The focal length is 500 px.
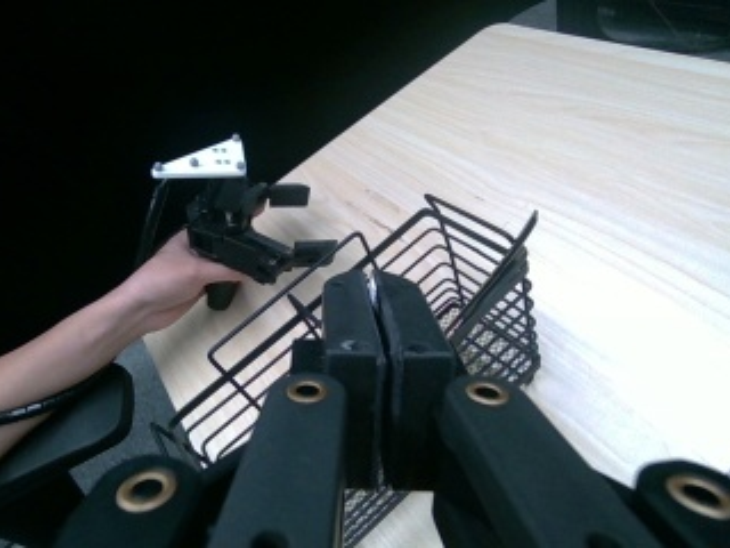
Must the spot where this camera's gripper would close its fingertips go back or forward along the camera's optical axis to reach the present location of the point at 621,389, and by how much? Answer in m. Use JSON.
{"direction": "forward", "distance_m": 0.226}

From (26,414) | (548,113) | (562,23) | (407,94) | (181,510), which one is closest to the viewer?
(181,510)

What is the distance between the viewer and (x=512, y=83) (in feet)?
1.940

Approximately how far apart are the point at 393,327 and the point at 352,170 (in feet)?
1.682

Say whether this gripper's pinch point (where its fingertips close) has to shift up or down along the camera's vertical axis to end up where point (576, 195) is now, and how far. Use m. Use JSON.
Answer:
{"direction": "up", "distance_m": 0.076}

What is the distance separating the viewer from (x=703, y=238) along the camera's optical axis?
392 mm

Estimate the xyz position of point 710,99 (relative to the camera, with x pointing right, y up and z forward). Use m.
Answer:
(0.312, 0.159, 0.480)

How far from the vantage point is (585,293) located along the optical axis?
1.284 ft

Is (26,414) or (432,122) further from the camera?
(432,122)

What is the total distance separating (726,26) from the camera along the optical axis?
1516 mm

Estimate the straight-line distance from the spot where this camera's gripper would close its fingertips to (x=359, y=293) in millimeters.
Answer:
11

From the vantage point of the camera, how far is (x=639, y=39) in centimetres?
154.7

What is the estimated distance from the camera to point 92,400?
41.4 centimetres

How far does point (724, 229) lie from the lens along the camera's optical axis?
392 millimetres

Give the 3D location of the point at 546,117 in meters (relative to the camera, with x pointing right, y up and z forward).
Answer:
(0.187, 0.163, 0.535)

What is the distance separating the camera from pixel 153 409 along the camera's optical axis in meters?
1.279

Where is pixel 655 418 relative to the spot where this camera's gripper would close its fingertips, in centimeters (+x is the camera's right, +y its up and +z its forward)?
(18.0, -8.3, 21.0)

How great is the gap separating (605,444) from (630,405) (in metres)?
0.031

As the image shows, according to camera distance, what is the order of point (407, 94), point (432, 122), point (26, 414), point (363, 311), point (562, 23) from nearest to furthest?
point (363, 311) < point (26, 414) < point (432, 122) < point (407, 94) < point (562, 23)

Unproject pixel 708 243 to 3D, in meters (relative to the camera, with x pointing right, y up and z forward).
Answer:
(0.250, 0.023, 0.388)

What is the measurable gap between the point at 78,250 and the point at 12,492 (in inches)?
30.06

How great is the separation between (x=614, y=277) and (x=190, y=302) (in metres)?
0.355

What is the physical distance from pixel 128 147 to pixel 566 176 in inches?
33.68

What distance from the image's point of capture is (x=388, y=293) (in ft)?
0.322

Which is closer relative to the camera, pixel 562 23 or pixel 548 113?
pixel 548 113

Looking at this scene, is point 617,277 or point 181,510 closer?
point 181,510

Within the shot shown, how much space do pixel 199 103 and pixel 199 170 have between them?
734mm
